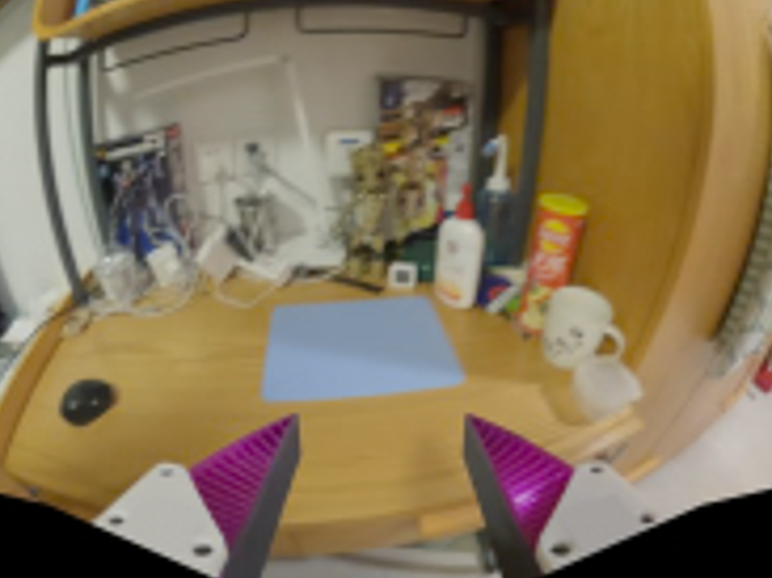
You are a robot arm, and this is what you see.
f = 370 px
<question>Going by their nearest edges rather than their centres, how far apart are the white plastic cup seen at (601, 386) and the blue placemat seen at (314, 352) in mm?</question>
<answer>149 millimeters.</answer>
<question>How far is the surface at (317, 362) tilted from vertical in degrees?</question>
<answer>89 degrees.</answer>
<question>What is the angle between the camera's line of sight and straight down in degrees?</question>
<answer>57 degrees.</answer>
